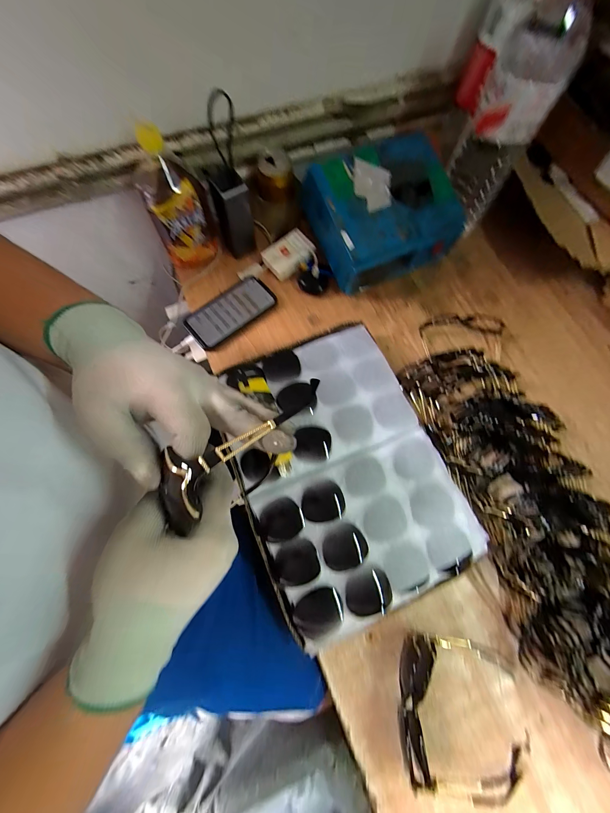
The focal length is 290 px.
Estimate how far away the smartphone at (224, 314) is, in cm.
52.4
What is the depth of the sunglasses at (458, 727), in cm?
35.3
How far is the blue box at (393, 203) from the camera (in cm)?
52.4
